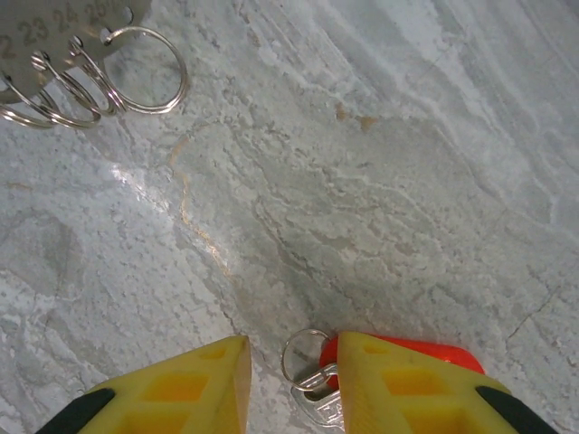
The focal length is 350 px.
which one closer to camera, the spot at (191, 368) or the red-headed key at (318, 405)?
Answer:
The spot at (191, 368)
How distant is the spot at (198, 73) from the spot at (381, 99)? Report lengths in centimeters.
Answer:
5.2 cm
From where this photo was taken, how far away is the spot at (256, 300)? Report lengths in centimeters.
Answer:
11.1 cm
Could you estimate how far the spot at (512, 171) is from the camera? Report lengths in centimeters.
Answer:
9.5 cm
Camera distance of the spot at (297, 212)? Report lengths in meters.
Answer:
0.104 m
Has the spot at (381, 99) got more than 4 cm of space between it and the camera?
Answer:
Yes
